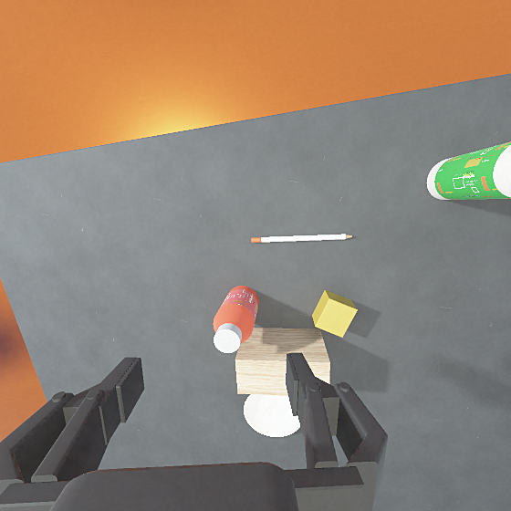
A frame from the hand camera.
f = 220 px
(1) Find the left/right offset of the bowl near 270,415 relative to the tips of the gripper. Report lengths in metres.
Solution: right 0.06 m
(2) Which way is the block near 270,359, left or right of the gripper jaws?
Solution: right
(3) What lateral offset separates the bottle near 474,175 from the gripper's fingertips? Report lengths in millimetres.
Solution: right 240 mm
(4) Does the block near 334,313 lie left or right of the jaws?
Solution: right
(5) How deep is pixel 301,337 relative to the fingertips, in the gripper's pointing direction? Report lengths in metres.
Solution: approx. 0.17 m
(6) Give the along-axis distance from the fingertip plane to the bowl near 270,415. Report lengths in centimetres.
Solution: approx. 21 cm
